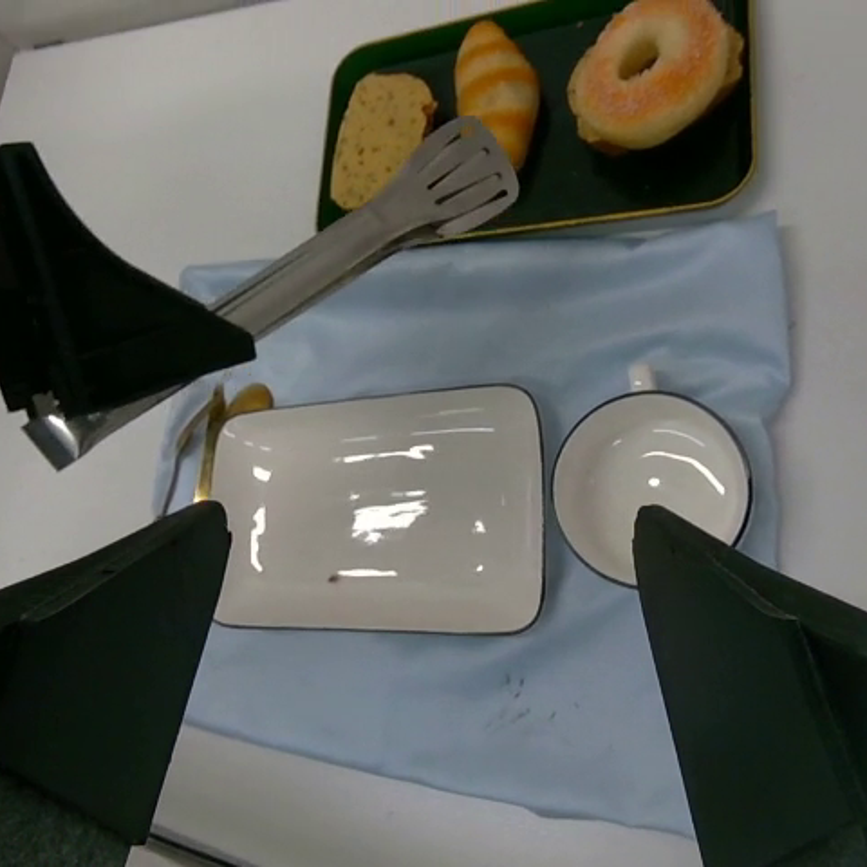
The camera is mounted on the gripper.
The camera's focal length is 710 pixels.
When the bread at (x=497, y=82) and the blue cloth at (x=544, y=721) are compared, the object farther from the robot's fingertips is the bread.
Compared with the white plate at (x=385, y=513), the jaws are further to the right in the image.
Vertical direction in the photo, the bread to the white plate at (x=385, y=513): down.
